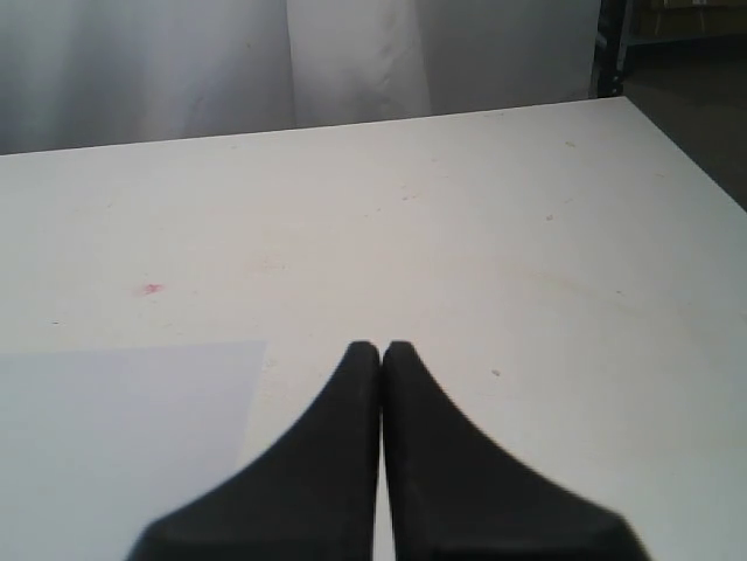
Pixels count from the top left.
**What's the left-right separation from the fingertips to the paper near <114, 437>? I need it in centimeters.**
left 14.5

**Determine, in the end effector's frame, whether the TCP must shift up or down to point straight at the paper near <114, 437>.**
down

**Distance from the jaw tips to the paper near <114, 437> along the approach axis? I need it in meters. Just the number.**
0.173

